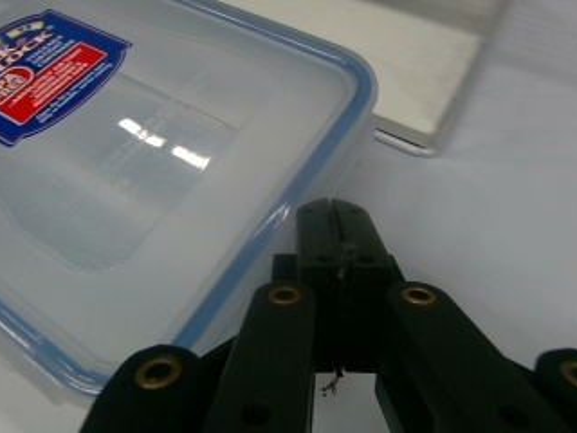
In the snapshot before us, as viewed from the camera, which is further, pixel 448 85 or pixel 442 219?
pixel 448 85

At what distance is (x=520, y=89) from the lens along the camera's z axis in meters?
0.209

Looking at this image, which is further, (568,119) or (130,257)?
(568,119)

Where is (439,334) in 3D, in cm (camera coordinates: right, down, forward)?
(2.4, 1.9, 6.2)

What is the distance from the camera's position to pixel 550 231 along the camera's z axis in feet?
0.553

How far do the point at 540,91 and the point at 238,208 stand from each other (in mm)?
171

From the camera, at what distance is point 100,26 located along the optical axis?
0.771 ft

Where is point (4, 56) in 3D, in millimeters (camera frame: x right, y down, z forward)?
(-164, -92, 225)

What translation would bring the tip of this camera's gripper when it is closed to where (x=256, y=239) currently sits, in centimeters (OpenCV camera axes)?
(-2.2, 0.3, 5.1)

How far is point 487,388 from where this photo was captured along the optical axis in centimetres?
5.1

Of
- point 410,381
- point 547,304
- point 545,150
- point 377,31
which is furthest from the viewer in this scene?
point 377,31

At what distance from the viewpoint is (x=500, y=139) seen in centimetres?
19.3

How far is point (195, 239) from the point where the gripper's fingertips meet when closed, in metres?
0.077

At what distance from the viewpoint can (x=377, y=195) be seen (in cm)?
18.1

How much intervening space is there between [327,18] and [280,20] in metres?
0.027

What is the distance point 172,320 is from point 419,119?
14.2 centimetres

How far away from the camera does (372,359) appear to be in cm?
8.1

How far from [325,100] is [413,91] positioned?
0.145ft

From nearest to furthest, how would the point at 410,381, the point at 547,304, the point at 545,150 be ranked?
the point at 410,381
the point at 547,304
the point at 545,150

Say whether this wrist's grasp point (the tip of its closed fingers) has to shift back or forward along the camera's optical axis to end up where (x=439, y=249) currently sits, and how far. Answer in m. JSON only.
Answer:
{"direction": "forward", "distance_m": 0.054}

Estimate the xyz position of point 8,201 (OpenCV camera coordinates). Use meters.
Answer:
(-0.133, -0.007, 0.184)

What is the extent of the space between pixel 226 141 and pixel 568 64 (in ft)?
0.637

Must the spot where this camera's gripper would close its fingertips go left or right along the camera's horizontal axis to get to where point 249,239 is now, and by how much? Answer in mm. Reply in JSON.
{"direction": "left", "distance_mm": 26}

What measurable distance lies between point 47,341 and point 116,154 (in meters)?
0.092

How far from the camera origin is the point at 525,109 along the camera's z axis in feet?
0.662

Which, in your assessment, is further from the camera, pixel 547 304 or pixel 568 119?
pixel 568 119

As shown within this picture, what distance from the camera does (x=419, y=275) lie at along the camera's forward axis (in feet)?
0.528
